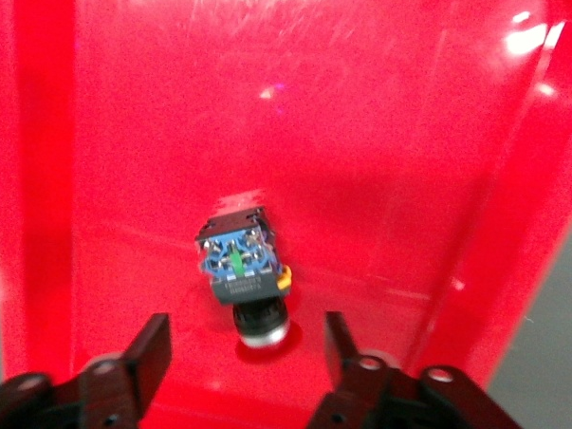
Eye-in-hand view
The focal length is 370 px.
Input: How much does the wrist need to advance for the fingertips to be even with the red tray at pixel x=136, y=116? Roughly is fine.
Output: Approximately 3 cm.
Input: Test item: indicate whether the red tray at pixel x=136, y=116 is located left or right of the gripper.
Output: Left.
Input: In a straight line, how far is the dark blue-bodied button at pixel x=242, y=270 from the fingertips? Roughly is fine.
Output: Approximately 3 cm.
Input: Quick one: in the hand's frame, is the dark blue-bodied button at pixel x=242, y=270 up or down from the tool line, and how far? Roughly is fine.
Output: 3 cm up.
